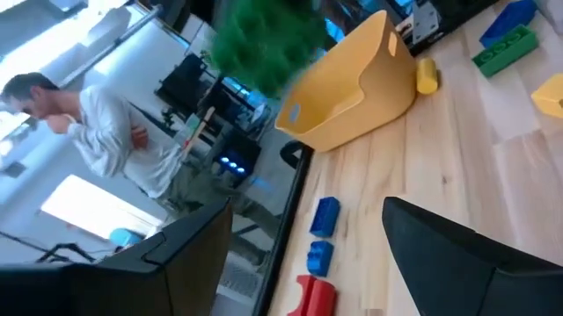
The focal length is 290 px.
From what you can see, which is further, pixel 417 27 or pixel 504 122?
pixel 417 27

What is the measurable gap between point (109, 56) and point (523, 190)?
15.337 ft

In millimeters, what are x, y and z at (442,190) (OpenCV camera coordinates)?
(191, 36, 341)

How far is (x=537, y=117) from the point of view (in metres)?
0.30

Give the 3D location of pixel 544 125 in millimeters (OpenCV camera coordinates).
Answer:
(268, -37, 290)

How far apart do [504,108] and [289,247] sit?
1.277 feet

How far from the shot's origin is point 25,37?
311.3 centimetres

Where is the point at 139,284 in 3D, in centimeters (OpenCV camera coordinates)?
(-2.5, 2.2, 4.9)

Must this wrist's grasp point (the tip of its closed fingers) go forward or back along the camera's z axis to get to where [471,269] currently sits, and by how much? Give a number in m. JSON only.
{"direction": "back", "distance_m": 0.046}

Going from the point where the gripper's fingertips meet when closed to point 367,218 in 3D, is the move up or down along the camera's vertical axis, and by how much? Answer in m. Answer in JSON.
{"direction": "down", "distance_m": 0.065}

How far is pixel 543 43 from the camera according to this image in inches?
13.66

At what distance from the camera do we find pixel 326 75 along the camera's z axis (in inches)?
25.40

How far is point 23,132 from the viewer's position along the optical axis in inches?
127.30

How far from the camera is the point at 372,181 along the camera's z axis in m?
0.45

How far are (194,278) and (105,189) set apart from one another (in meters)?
4.16

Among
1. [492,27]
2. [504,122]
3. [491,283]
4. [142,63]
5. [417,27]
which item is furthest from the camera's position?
[142,63]

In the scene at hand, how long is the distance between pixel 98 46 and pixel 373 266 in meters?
4.56

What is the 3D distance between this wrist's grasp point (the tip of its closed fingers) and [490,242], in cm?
5.7

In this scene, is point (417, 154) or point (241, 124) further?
point (241, 124)

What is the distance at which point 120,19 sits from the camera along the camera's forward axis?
154.42 inches

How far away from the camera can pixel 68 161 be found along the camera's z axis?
11.142 feet

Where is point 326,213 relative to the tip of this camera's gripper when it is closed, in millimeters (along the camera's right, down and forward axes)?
(60, 67, 355)

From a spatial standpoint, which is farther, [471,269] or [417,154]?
[417,154]

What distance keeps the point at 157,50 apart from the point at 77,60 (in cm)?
101.0

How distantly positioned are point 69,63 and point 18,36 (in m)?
0.51

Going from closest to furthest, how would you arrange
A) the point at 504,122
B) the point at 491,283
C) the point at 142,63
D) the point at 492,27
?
the point at 491,283, the point at 504,122, the point at 492,27, the point at 142,63

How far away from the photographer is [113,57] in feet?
12.76
